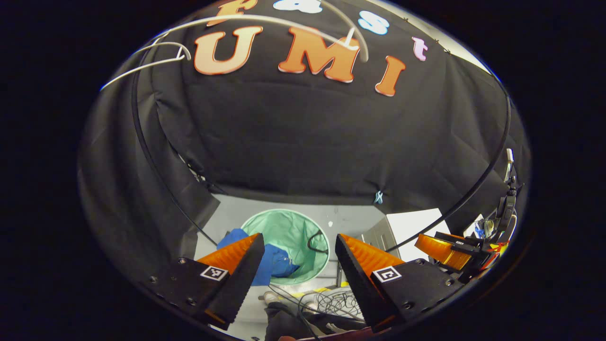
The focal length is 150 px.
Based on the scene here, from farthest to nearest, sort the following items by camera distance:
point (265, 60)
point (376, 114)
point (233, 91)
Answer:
1. point (376, 114)
2. point (233, 91)
3. point (265, 60)

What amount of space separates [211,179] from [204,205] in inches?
9.34

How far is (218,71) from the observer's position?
450 millimetres

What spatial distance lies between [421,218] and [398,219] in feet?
0.566

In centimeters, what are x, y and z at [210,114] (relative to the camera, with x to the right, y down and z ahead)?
(-49.5, -35.5, 64.4)

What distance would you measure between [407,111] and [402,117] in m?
0.059

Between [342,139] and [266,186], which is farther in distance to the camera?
[266,186]

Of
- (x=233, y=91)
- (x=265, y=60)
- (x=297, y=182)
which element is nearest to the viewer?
(x=265, y=60)

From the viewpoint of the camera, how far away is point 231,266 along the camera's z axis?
0.079m

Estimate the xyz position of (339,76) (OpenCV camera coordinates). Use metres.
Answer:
(0.169, -0.507, 0.550)

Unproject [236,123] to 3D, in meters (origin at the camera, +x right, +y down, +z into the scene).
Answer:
(-0.356, -0.303, 0.716)

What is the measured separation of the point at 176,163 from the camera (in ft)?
2.249

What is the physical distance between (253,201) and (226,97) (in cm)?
90.7

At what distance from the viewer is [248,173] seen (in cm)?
99.3

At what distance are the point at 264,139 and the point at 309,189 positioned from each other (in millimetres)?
558

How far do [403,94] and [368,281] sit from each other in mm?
959

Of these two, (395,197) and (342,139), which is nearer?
(342,139)

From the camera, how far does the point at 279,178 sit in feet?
3.431

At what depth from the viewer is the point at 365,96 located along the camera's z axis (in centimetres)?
63.7

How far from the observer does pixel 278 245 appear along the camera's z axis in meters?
0.843

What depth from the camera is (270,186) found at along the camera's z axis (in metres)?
1.101

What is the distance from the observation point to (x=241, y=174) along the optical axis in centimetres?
100.5

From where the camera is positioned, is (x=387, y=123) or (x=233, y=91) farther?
(x=387, y=123)
